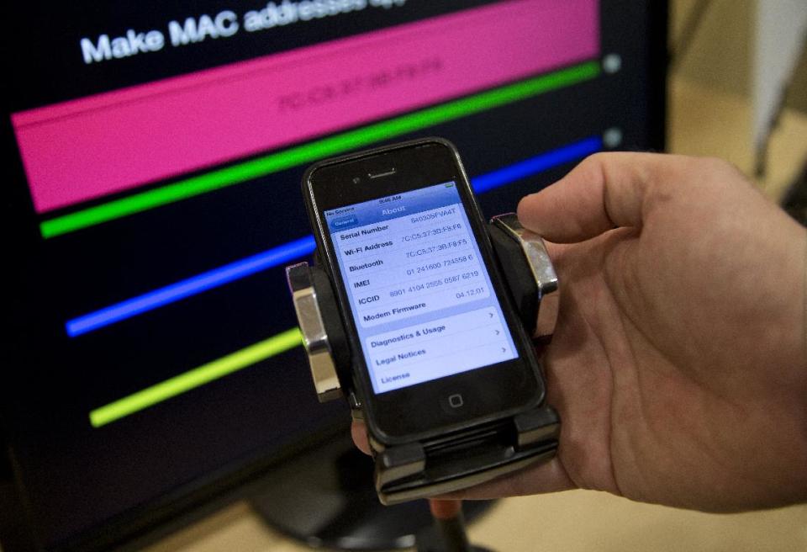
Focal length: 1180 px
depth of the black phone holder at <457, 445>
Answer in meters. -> Approximately 0.403 m.
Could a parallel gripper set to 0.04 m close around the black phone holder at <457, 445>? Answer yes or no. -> no
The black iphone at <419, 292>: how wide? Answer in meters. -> My estimate is 0.058 m.
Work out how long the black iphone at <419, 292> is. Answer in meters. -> Best guess, 0.104 m.
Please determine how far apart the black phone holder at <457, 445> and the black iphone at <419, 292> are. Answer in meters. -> Straight line: 0.057 m.
